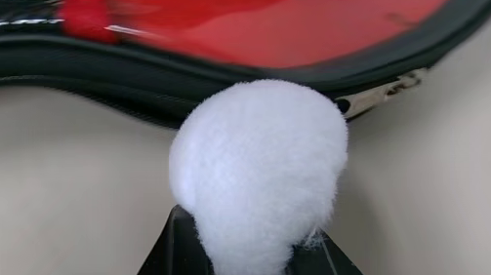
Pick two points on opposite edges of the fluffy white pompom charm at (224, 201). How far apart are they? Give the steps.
True size ~ 3.0 cm
Endpoints: (171, 186), (318, 229)
Apparent size = sqrt((318 - 171)**2 + (229 - 186)**2) = 153 px
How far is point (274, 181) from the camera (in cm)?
6.6
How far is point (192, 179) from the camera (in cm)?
7.4
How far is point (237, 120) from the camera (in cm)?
7.2
